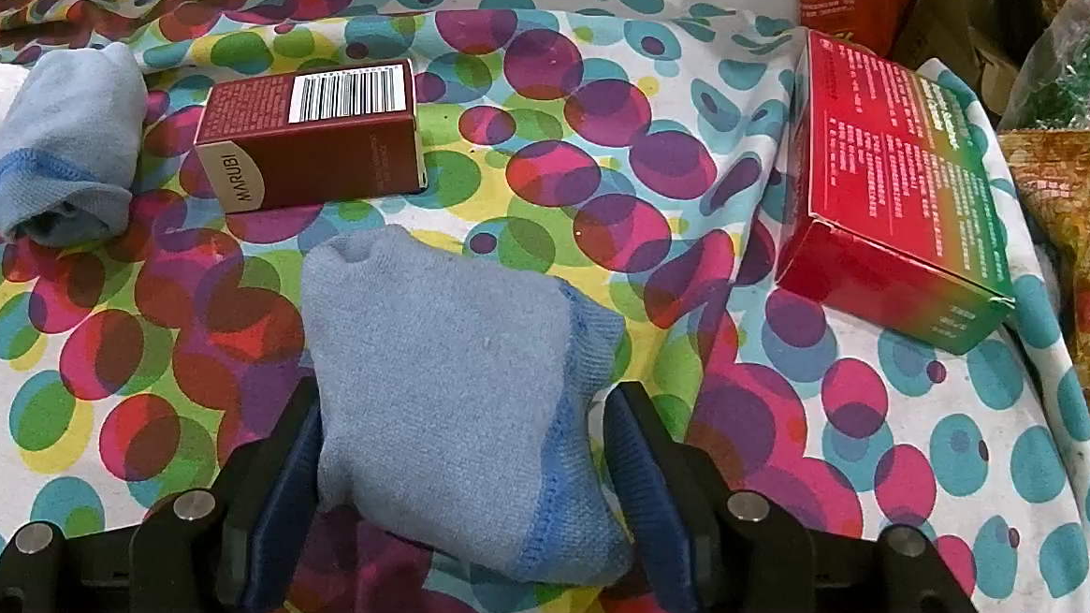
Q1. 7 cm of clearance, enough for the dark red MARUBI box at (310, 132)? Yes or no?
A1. yes

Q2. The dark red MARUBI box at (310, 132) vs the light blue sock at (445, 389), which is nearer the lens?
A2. the light blue sock

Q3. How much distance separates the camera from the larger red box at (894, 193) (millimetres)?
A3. 129 mm

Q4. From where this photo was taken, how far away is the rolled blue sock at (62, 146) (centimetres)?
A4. 12.8 cm

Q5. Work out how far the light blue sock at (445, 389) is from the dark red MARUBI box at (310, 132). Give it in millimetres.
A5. 83 mm

